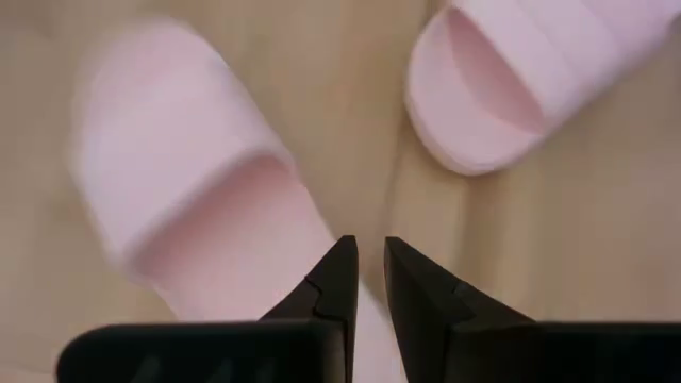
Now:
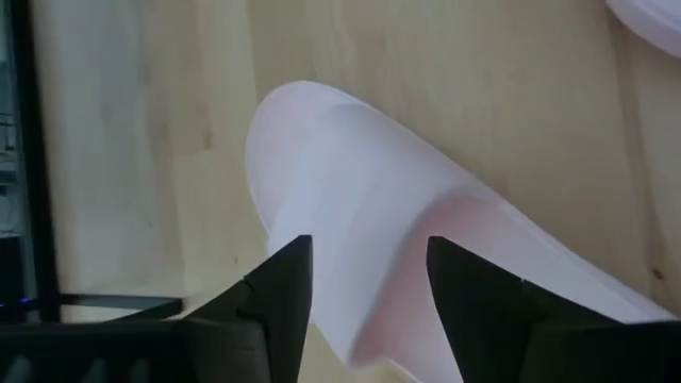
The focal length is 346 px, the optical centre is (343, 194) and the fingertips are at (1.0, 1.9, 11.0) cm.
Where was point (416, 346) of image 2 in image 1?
[191, 289]
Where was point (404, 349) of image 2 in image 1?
[177, 287]
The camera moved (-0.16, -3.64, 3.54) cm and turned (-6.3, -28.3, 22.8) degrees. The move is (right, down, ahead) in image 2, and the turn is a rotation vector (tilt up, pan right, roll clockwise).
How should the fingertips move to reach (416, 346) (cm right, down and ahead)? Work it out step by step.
Same point in image 1: (191, 289)
Lens distortion: small
With the camera's turn undone = (191, 289) rotated by (6.3, 28.3, -22.8) degrees = (405, 259)
Shift in y = 259 − 346 = -87 px
Pixels from centre = 259 − 194 = 65 px
Depth = (focal length × move down − pixels from centre × move ahead) ÷ shift = (346 × (-3.64) − 65 × 3.54) ÷ (-87) = (-1259.44 − 230.1) ÷ (-87) = -1489.54 ÷ (-87) = 17.1 cm
Right of the camera = (x − centre x) × depth ÷ focal length = (416 − 343) × 17.1 ÷ 346 = 3.6 cm
Down from the camera = (y − centre y) × depth ÷ focal length = (346 − 194) × 17.1 ÷ 346 = 7.5 cm
Offset = (right, down, depth) − fingertips = (3.6, 7.5, 17.1) − (1.0, 1.9, 11.0) = (2.6, 5.6, 6.1) cm
Between the fingers? no
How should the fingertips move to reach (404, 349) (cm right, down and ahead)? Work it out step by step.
Same point in image 1: (177, 287)
Lens distortion: small
With the camera's turn undone = (177, 287) rotated by (6.3, 28.3, -22.8) degrees = (393, 261)
Shift in y = 261 − 349 = -88 px
Pixels from centre = 261 − 194 = 67 px
Depth = (focal length × move down − pixels from centre × move ahead) ÷ shift = (346 × (-3.64) − 67 × 3.54) ÷ (-88) = (-1259.44 − 237.18) ÷ (-88) = -1496.62 ÷ (-88) = 17.0 cm
Right of the camera = (x − centre x) × depth ÷ focal length = (404 − 343) × 17.0 ÷ 346 = 3.0 cm
Down from the camera = (y − centre y) × depth ÷ focal length = (349 − 194) × 17.0 ÷ 346 = 7.6 cm
Offset = (right, down, depth) − fingertips = (3.0, 7.6, 17.0) − (1.0, 1.9, 11.0) = (2.0, 5.7, 6.0) cm
Between the fingers? no
